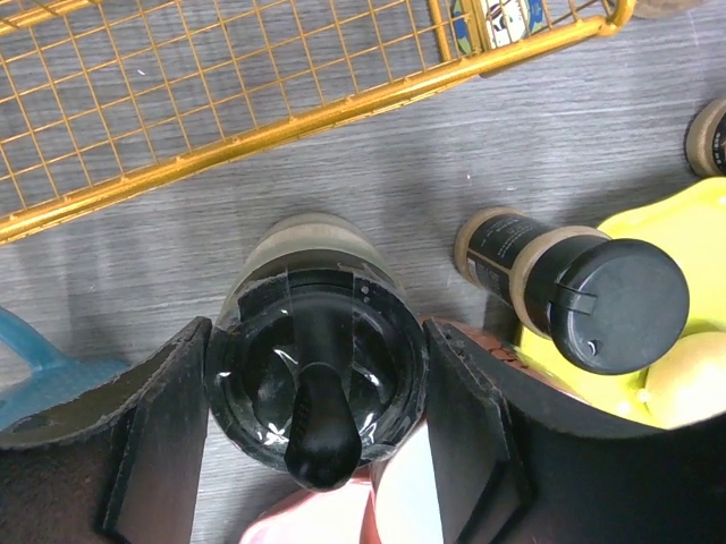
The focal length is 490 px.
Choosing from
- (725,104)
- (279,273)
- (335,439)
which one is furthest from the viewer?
(725,104)

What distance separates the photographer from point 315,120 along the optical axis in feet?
0.357

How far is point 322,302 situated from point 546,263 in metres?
0.074

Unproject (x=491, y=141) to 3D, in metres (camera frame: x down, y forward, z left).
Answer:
(-0.061, 0.231, -0.060)

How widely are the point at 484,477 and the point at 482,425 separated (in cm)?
1.0

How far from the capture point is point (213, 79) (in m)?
0.211

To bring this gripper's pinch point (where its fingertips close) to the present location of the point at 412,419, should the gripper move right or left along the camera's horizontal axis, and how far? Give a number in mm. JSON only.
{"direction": "right", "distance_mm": 22}

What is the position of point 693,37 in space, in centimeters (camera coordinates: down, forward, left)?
(-10.7, 23.1, -15.1)

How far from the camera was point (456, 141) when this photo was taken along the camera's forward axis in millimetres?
229

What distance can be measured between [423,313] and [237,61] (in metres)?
0.145

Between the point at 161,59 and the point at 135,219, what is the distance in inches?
2.81

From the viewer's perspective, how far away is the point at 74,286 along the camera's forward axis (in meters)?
0.225

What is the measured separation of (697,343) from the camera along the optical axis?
0.242 m

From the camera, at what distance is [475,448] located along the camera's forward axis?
71 mm

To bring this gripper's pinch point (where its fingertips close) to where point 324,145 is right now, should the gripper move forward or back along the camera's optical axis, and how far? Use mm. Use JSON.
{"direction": "forward", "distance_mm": 74}

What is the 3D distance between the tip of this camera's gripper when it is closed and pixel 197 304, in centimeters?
10.9

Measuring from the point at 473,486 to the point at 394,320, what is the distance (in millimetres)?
62

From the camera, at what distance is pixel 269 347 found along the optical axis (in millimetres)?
121

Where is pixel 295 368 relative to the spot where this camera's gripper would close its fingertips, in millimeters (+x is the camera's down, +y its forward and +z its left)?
(5, -30, 5)

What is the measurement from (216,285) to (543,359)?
0.165 metres

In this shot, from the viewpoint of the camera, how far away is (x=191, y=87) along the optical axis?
8.29 inches

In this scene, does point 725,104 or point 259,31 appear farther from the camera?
point 725,104

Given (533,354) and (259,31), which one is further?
(533,354)

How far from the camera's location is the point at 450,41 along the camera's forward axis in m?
0.217

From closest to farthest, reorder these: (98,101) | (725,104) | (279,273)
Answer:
(279,273) < (98,101) < (725,104)

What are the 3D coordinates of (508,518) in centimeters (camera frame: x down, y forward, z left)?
(3.1, 6.2, -1.8)
